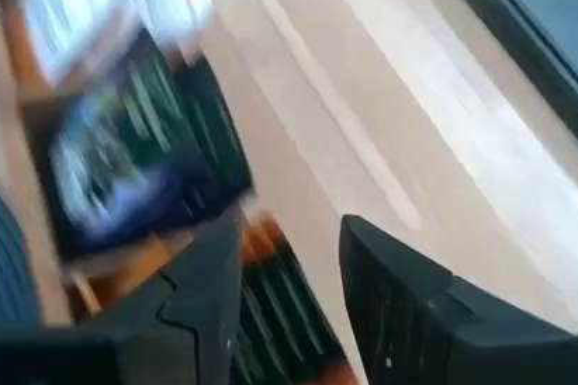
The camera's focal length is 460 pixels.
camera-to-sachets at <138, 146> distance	17.0 centimeters.
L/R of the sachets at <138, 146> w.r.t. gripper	Left.
